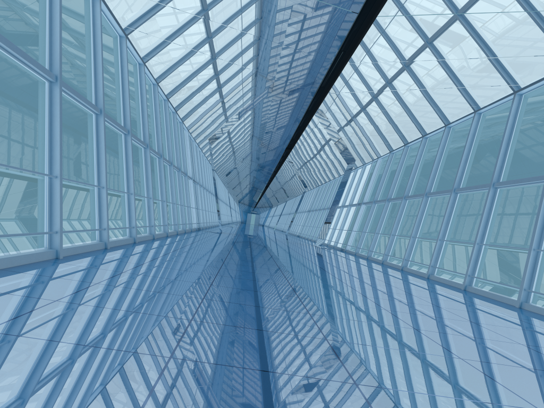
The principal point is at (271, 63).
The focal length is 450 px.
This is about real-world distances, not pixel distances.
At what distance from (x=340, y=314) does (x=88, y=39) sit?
110 feet

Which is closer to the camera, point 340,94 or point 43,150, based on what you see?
point 340,94

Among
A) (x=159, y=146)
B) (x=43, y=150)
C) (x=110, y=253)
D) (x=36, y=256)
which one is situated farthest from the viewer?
(x=43, y=150)

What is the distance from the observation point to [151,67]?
12796mm

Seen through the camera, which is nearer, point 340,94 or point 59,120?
point 59,120

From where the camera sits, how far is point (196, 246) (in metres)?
10.8

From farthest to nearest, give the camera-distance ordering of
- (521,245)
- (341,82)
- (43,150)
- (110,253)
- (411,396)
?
1. (521,245)
2. (43,150)
3. (341,82)
4. (110,253)
5. (411,396)

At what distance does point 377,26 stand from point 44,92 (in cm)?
3116

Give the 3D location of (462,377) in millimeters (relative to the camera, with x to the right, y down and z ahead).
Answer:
(1205, 1985, 2847)

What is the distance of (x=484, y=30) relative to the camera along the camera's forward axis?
22.4 feet

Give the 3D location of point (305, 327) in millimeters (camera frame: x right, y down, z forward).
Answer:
(273, 2131, 3636)

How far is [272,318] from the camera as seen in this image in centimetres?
380

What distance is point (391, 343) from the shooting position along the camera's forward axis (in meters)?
3.50

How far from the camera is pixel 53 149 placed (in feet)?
19.4

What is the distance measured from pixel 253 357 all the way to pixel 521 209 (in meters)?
36.2

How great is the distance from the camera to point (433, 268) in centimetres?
1126

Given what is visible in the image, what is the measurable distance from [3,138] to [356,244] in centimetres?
2650

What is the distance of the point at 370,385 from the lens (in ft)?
8.00

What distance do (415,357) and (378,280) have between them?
5.92m

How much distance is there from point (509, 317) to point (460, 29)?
4.00m

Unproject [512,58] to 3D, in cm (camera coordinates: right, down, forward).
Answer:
(440, -10, 822)

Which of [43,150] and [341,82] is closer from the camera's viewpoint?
[341,82]

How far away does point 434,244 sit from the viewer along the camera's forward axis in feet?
93.9
